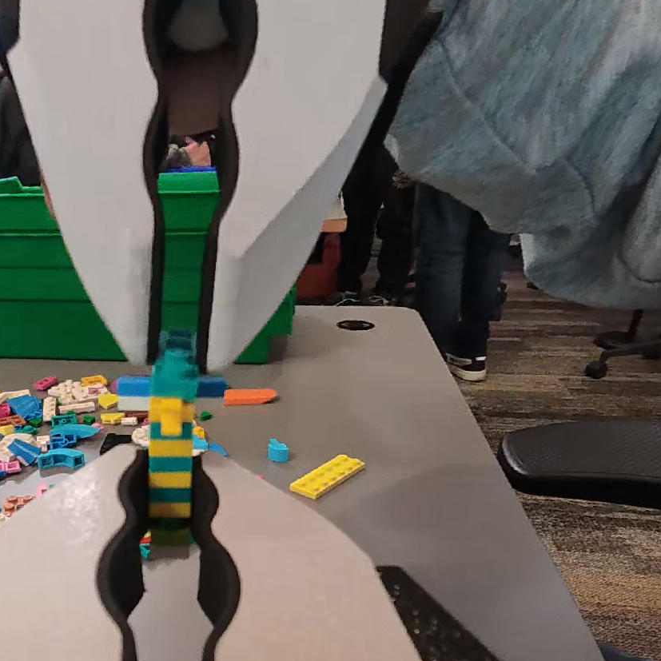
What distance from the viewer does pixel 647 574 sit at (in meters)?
1.538

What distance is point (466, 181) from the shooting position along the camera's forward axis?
1.012 ft

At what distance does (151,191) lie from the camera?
0.117 meters

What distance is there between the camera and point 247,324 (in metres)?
0.121

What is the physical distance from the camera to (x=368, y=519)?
31.5 cm

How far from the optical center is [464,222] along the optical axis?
228.9 cm

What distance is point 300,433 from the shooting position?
0.411m

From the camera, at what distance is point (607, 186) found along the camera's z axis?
31.6 centimetres
